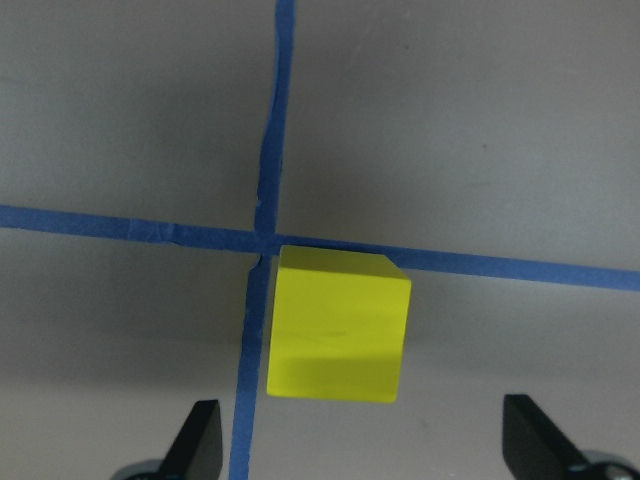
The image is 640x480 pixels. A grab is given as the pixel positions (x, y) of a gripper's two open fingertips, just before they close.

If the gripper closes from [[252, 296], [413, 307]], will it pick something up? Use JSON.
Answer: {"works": true}

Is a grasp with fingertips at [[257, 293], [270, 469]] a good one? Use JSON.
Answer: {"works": false, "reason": "finger_hits_object"}

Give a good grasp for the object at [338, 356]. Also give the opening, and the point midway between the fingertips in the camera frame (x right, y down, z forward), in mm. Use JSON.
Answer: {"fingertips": [[248, 307], [413, 320]], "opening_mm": 72, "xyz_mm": [4, 31, 202]}

